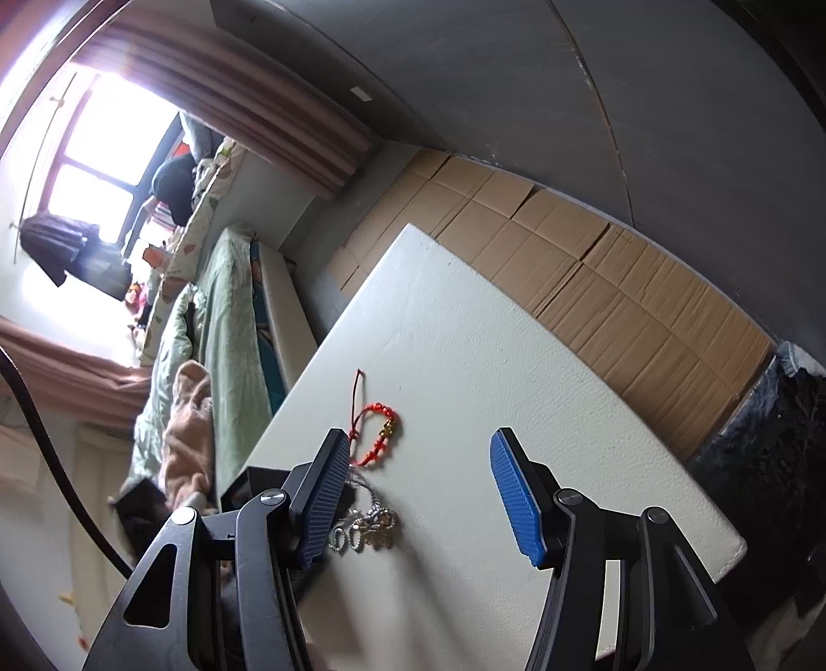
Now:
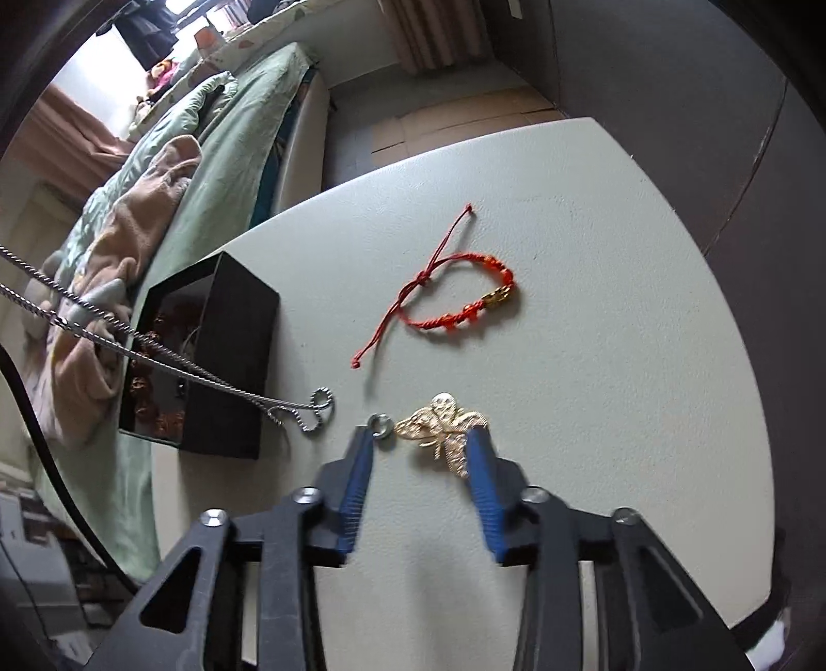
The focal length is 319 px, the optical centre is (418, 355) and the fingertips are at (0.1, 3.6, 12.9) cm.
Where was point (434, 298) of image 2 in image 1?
[363, 443]
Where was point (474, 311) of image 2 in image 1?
[381, 443]
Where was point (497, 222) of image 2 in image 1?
[375, 372]
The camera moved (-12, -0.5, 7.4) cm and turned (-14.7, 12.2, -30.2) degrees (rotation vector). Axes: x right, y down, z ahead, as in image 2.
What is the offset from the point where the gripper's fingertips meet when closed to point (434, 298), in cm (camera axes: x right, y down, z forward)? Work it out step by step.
Same point in image 1: (363, 443)
Lens distortion: small
With the camera's turn undone = (363, 443) rotated by (14.7, -12.2, 30.2) degrees = (276, 306)
Shift in x = 276 − 434 = -158 px
Pixels from centre = 276 − 418 = -142 px
Depth = (focal length × move right − pixels from centre × move ahead) / shift = (319 × (-12) − (-142) × 7.4) / (-158) = (-3828 − (-1050.8)) / (-158) = -2777.2 / (-158) = 17.6 cm
Right of the camera = (x − centre x) × depth / focal length = (434 − 418) × 17.6 / 319 = 0.9 cm
Down from the camera = (y − centre y) × depth / focal length = (298 − 355) × 17.6 / 319 = -3.1 cm
Offset = (right, down, depth) − fingertips = (0.9, -3.1, 17.6) − (0.1, 3.6, 12.9) = (0.8, -6.7, 4.7) cm
If I closed now, would that point be between the fingertips? no
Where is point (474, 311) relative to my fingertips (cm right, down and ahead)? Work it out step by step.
Same point in image 1: (381, 443)
Lens distortion: small
With the camera's turn undone = (381, 443) rotated by (14.7, -12.2, 30.2) degrees = (294, 316)
Shift in x = 294 − 474 = -180 px
Pixels from centre = 294 − 418 = -124 px
Depth = (focal length × move right − pixels from centre × move ahead) / shift = (319 × (-12) − (-124) × 7.4) / (-180) = (-3828 − (-917.6)) / (-180) = -2910.4 / (-180) = 16.2 cm
Right of the camera = (x − centre x) × depth / focal length = (474 − 418) × 16.2 / 319 = 2.8 cm
Down from the camera = (y − centre y) × depth / focal length = (311 − 355) × 16.2 / 319 = -2.2 cm
Offset = (right, down, depth) − fingertips = (2.8, -2.2, 16.2) − (0.1, 3.6, 12.9) = (2.7, -5.8, 3.3) cm
If I closed now, would that point be between the fingertips? no
